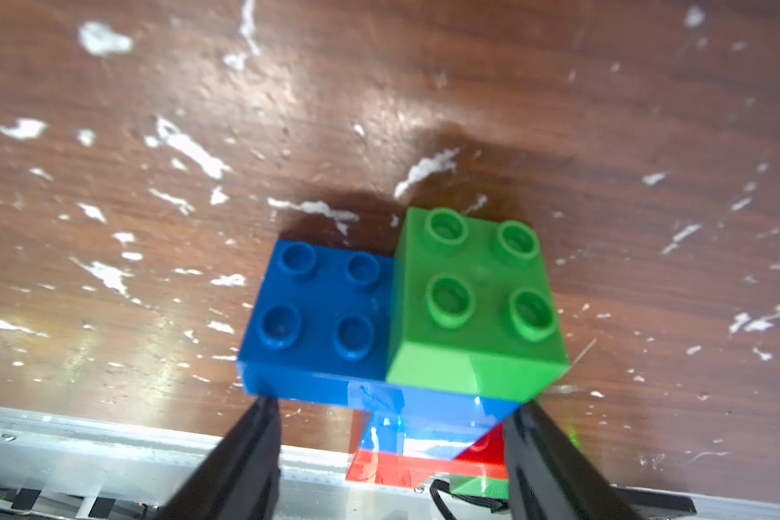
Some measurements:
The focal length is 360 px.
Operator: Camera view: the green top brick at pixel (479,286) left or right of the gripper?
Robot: right
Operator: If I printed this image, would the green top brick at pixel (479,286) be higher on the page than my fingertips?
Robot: yes
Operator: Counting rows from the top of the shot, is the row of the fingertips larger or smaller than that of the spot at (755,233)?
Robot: larger
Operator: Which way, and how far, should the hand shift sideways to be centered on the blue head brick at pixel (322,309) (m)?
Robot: 0.015 to the left
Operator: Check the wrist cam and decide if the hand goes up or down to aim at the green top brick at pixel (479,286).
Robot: up
